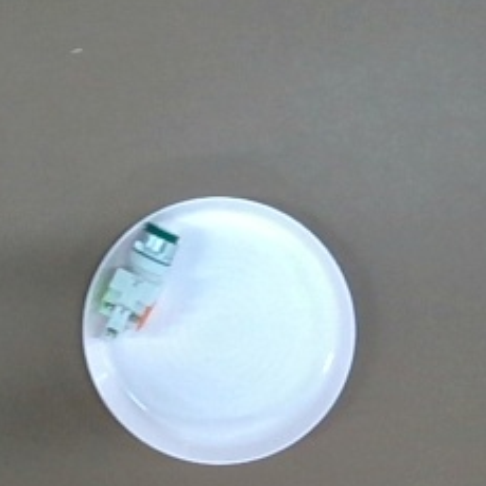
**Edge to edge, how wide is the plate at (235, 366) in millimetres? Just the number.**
184

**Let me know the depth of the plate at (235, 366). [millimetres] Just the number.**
574

